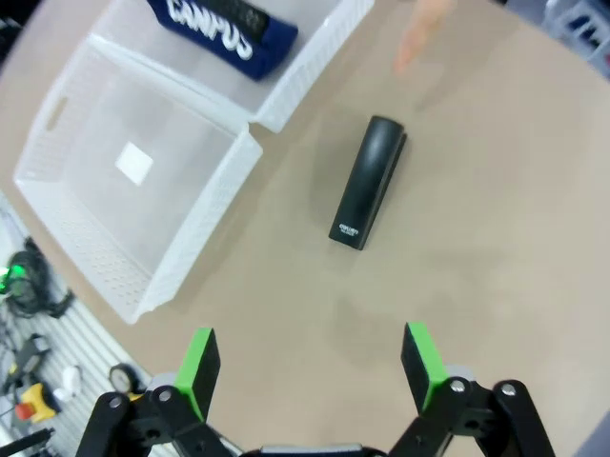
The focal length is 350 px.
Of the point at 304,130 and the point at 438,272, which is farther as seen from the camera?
the point at 304,130

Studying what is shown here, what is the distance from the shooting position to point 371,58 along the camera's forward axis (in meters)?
0.32

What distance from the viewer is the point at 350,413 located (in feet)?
1.04

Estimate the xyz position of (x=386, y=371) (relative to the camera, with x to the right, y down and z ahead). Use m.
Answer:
(0.078, 0.132, 0.311)

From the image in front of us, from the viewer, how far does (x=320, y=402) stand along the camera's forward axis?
325 millimetres

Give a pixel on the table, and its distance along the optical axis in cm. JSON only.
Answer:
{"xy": [496, 238], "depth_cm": 29.2}

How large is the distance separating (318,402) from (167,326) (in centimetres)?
18.7

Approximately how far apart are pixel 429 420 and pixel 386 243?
0.24 meters

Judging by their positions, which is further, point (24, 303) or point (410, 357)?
point (24, 303)

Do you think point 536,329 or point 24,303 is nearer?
point 536,329

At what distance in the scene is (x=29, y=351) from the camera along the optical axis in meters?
0.55

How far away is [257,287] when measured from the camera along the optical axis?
0.34 meters

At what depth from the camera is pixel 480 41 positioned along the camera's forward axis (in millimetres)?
295

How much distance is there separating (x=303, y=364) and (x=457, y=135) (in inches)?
10.62

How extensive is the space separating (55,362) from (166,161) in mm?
572

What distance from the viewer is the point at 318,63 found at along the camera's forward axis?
12.22 inches

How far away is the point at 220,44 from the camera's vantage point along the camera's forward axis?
1.114 feet

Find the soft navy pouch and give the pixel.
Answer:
(225,28)

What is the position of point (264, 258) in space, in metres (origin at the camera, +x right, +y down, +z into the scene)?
(-0.040, 0.023, 0.340)

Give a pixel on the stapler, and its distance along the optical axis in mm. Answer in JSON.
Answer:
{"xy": [368, 183], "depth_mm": 272}
